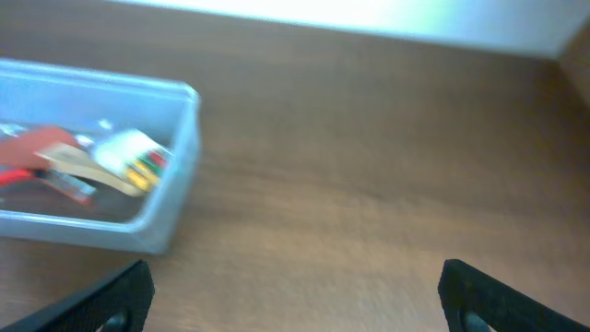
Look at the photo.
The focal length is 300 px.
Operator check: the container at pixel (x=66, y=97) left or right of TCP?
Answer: left
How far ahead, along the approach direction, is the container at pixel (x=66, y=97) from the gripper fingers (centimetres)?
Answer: 30.8
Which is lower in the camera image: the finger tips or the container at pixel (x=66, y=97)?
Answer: the finger tips
